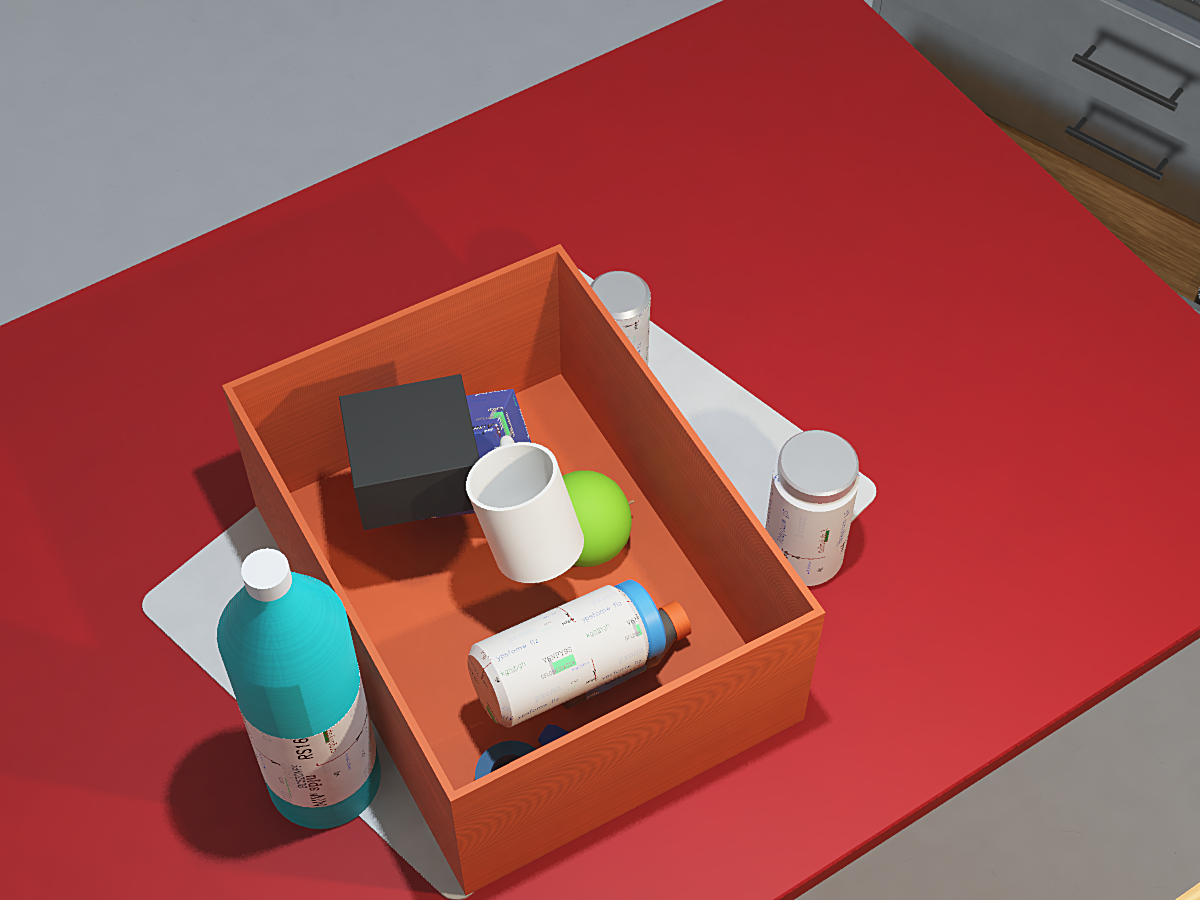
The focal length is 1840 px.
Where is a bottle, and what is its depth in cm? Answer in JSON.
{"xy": [300, 692], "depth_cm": 122.5}
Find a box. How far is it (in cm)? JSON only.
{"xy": [410, 450], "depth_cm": 139.8}
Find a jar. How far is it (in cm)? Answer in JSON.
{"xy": [565, 652], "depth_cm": 135.7}
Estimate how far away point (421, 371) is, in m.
1.542
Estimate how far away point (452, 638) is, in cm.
149.6
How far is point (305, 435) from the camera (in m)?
1.527
